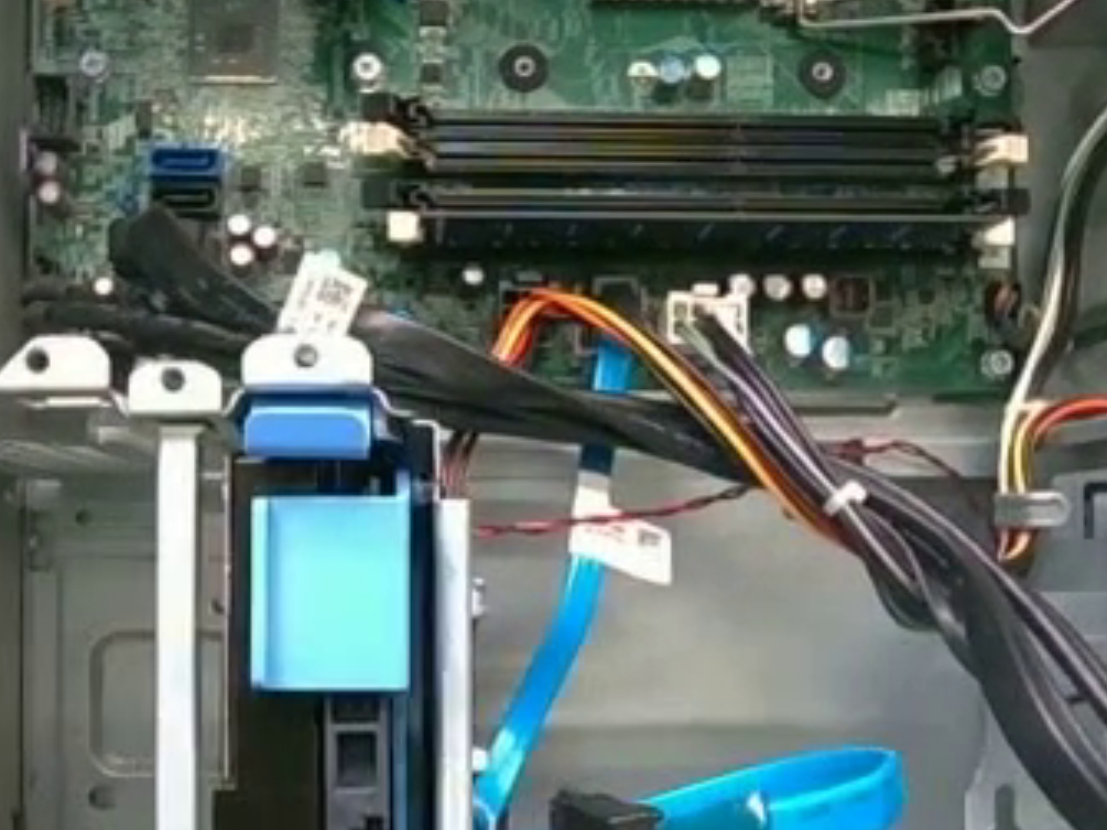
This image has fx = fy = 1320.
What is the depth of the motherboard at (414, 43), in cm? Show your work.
Actual span ≈ 24.2 cm
Opposite edges: (35, 40), (1013, 49)
Apparent span = √((1013 - 35)² + (49 - 40)²) = 978 px
Distance = focal length · actual span / apparent span = 1320 · 24.2 / 978 = 32.7 cm
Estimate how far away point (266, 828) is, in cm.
18.1
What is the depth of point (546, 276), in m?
0.315
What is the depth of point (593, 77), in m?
0.325
